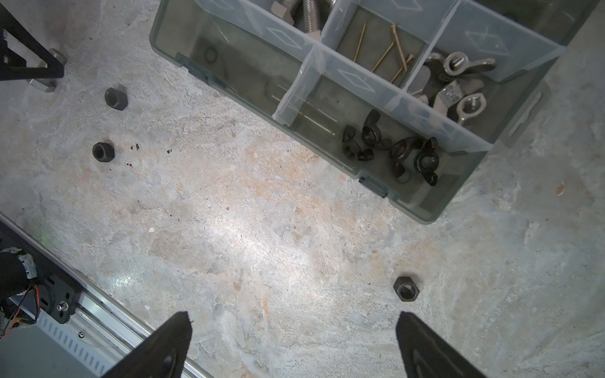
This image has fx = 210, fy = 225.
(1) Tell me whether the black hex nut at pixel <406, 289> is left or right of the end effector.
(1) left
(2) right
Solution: 2
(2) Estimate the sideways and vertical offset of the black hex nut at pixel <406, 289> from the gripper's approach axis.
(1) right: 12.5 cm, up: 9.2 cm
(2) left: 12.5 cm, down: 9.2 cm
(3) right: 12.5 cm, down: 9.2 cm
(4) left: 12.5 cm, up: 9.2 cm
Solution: 3
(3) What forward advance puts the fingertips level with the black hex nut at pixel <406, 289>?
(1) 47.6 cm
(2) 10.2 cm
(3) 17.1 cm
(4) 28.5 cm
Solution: 2
